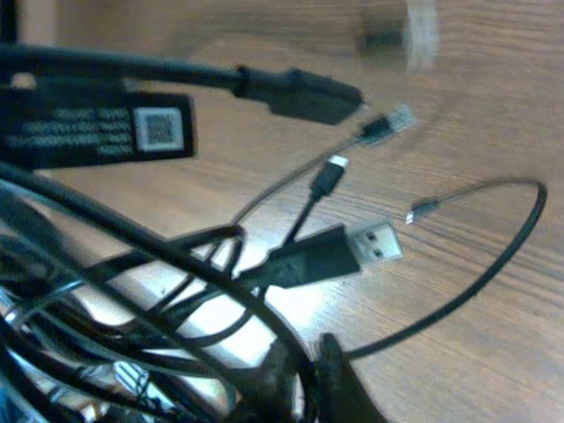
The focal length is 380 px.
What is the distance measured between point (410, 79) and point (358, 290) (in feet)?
0.654

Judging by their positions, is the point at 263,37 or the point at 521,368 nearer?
the point at 521,368

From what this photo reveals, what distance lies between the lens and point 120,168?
2.159 ft

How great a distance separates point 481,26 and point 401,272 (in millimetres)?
209

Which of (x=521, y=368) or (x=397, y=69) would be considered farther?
(x=397, y=69)

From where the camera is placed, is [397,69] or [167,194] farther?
[167,194]

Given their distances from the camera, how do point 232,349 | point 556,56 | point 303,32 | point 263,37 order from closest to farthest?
point 556,56 → point 303,32 → point 263,37 → point 232,349

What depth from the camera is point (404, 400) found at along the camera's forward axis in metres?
0.342

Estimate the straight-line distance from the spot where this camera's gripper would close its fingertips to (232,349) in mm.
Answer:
436

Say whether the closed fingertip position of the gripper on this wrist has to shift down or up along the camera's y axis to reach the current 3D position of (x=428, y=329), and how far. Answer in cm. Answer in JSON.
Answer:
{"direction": "down", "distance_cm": 6.8}

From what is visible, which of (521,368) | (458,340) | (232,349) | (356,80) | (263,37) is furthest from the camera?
(232,349)

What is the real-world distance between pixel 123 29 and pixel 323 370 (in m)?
0.685

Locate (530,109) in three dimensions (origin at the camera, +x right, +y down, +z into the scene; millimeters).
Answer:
(179, -73, 259)

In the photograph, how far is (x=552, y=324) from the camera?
10.19 inches

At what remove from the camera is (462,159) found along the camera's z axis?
0.962 feet

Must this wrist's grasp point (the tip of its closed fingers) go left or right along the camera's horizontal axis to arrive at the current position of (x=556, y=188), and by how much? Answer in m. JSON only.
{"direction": "right", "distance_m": 0.186}

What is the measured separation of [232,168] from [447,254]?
0.899 feet

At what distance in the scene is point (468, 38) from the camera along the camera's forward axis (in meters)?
0.284

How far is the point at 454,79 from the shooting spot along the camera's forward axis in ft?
0.961

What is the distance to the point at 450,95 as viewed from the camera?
0.295 metres

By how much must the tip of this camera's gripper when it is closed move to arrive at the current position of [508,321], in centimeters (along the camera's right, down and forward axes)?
(16.7, 5.0, 18.4)

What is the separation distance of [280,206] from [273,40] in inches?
7.13

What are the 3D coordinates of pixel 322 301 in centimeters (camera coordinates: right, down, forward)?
(4.3, 9.4, 39.6)

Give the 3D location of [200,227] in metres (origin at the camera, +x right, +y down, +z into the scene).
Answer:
(-0.109, 0.021, 0.525)

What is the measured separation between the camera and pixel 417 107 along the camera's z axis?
1.032ft

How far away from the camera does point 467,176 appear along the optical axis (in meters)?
0.291

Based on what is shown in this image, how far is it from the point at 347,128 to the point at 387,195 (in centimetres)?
7.6
